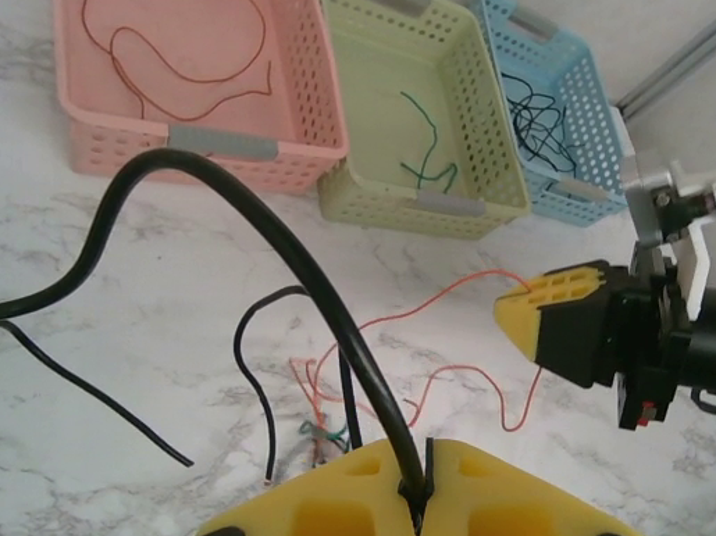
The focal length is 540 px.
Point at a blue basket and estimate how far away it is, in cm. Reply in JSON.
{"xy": [573, 182], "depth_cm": 62.3}
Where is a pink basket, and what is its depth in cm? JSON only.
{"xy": [267, 150], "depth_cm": 41.9}
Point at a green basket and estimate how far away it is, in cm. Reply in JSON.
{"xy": [403, 42], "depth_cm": 66.8}
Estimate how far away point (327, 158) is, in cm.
45.0
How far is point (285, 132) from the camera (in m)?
0.53
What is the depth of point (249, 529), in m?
0.06
